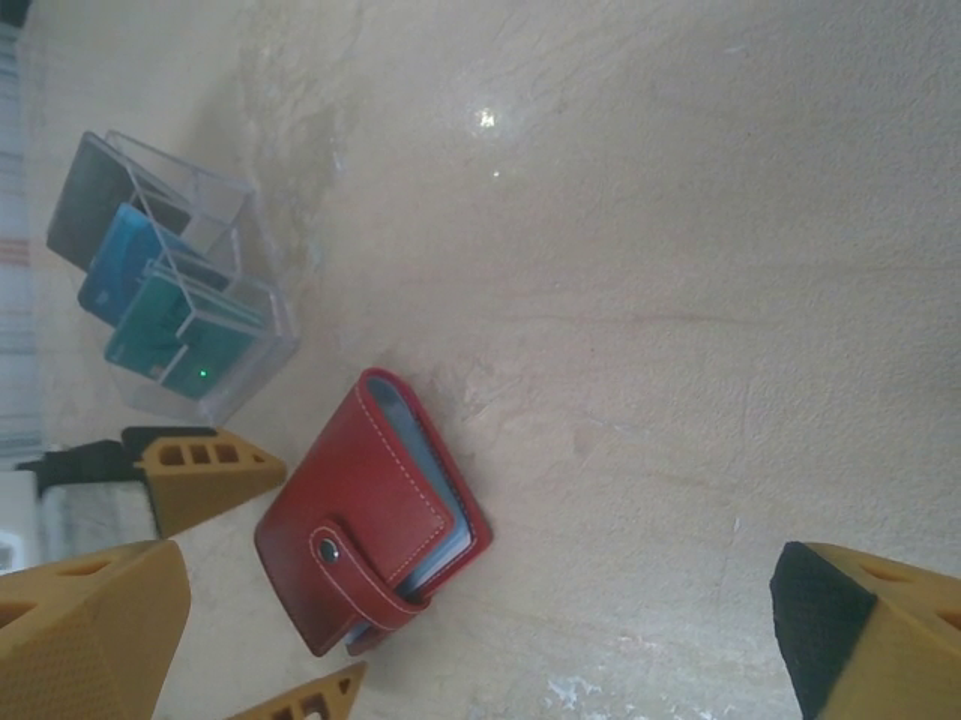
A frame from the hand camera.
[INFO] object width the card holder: 0.075 m.
